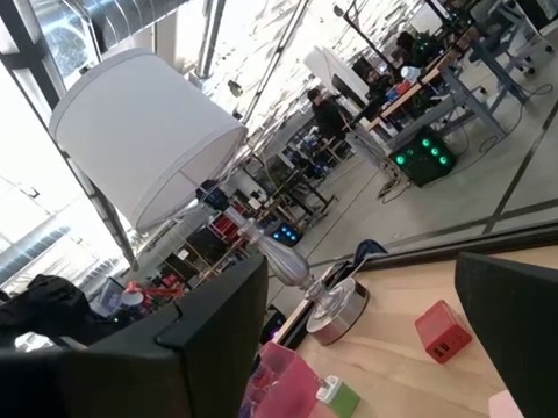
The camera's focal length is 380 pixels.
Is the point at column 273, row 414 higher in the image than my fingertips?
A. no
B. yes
A.
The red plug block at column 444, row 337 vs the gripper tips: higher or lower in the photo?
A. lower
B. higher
A.
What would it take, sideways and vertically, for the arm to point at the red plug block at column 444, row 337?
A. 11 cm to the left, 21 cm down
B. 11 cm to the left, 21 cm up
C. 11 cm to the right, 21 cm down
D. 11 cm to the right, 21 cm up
C.
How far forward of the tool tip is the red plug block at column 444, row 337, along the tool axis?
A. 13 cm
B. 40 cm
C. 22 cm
C.
